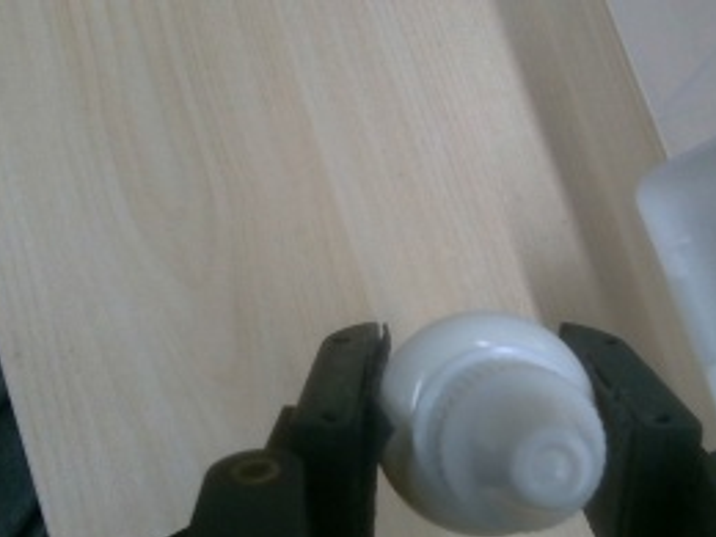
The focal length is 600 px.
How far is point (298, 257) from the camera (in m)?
0.180
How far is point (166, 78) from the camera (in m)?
0.182
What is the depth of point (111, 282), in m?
0.177
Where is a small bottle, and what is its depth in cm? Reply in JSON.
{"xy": [497, 450], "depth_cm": 6.9}
